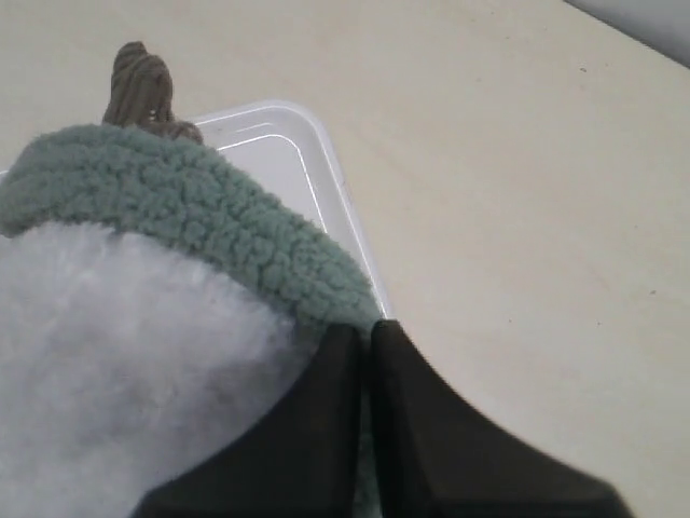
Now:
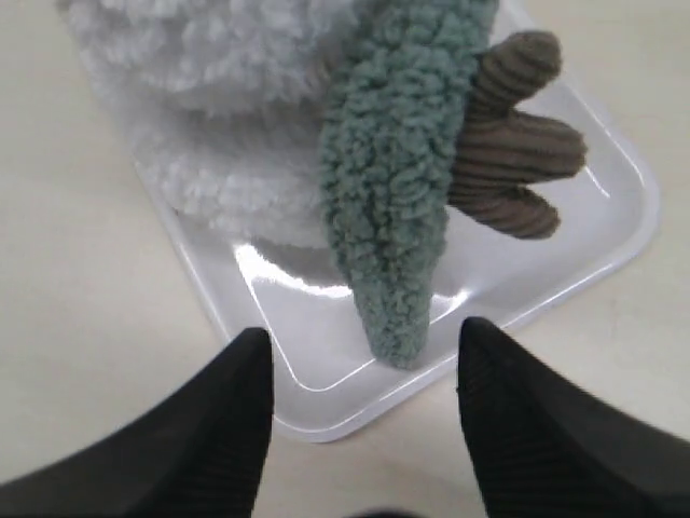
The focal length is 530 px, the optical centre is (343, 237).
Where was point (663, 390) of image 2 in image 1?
out of view
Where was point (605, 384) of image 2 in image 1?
out of view
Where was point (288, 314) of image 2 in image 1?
out of view
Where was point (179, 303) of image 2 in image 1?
out of view
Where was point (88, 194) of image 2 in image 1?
out of view
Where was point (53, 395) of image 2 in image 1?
out of view
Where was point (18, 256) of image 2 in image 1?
out of view
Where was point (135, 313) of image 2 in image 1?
out of view
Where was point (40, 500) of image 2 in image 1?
on the gripper
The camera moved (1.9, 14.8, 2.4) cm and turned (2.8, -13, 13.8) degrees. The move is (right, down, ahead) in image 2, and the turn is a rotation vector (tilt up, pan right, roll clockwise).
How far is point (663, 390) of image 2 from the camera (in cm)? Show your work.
Match in image 1: out of view, so can't triangulate
Depth ≈ 22.0 cm
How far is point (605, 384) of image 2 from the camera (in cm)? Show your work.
Match in image 1: out of view, so can't triangulate
Depth ≈ 22.3 cm
